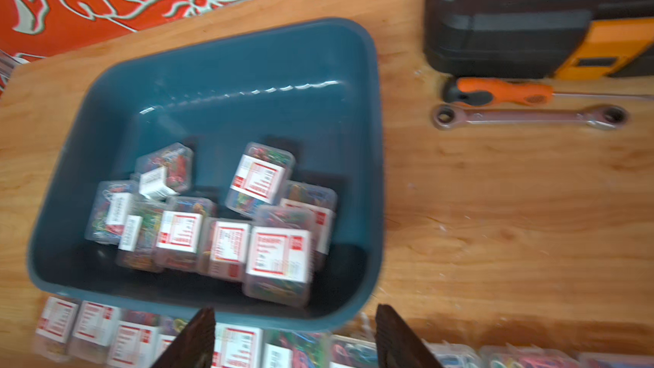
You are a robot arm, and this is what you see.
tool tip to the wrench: 250 mm
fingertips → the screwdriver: 239 mm
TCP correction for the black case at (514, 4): right 168 mm; up 109 mm
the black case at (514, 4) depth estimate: 199 mm
